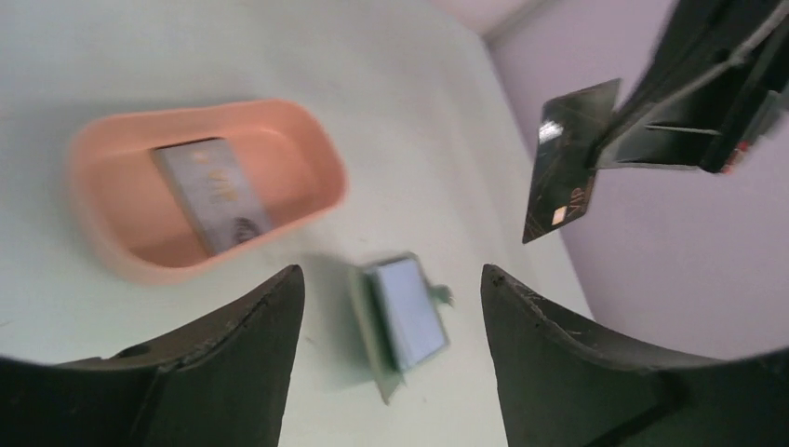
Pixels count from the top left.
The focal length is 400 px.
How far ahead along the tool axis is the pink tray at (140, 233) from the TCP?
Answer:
around 7.5 cm
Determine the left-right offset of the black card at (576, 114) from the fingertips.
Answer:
8.8 cm right
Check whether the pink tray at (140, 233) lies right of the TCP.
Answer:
no
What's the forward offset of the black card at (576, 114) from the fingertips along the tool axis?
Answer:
around 8.0 cm
